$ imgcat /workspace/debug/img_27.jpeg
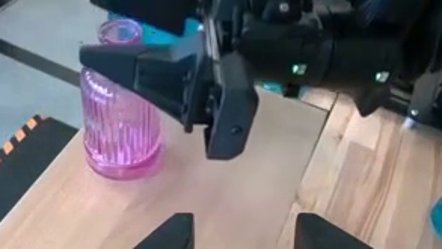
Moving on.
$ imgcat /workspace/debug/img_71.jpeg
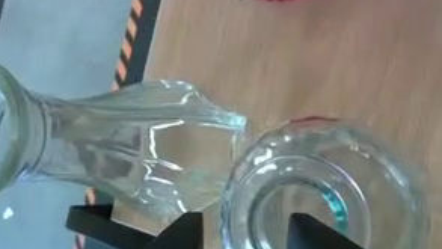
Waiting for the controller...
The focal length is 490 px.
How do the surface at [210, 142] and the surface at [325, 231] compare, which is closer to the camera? surface at [325, 231]
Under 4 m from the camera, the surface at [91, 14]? Yep
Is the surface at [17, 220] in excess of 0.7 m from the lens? Yep
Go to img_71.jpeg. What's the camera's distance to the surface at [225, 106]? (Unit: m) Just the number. 0.231
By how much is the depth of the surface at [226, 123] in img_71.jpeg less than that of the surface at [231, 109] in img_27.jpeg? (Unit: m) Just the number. 0.042
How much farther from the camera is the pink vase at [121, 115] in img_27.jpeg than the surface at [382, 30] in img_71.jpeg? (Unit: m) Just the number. 0.149
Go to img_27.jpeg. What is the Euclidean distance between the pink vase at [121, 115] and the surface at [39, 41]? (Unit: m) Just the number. 1.878
